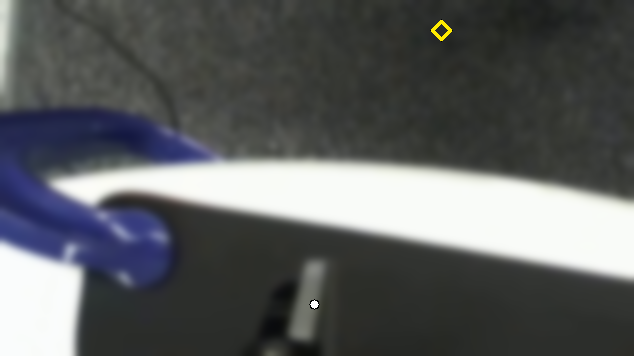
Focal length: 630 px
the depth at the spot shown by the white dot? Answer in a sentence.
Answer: Relative to the camera, the spot shown by the white dot sits at a depth of 0.134 m.
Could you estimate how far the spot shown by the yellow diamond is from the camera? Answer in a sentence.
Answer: The range from the camera to the spot shown by the yellow diamond is 0.914 m.
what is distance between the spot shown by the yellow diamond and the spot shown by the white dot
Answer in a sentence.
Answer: distance from the spot shown by the yellow diamond to the spot shown by the white dot is roughly 0.836 m
